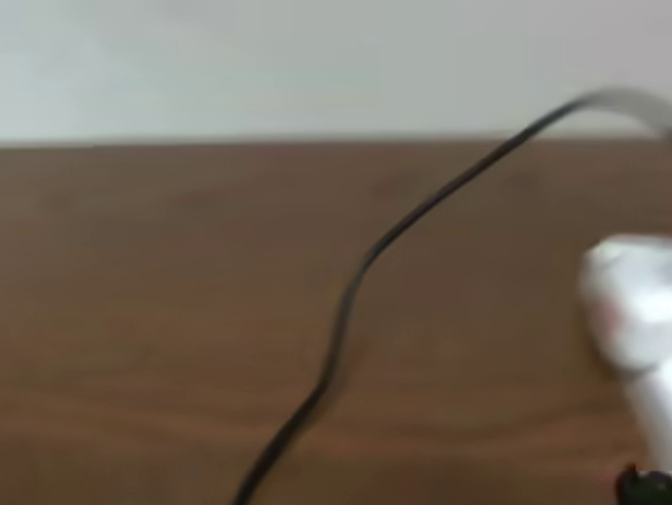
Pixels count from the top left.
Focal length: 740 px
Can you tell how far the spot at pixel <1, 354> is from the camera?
0.372m
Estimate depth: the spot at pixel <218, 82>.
0.592m
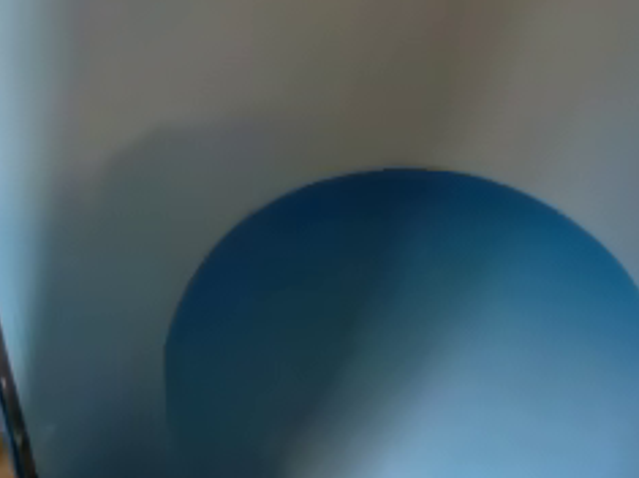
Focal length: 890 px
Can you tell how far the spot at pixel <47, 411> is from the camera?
0.082m
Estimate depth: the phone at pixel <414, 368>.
0.074m
